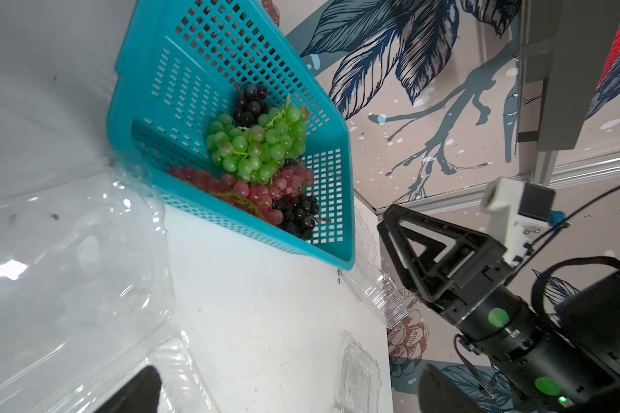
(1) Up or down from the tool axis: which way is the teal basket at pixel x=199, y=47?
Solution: up
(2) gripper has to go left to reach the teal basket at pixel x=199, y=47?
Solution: yes
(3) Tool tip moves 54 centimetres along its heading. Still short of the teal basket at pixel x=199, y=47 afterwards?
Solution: no
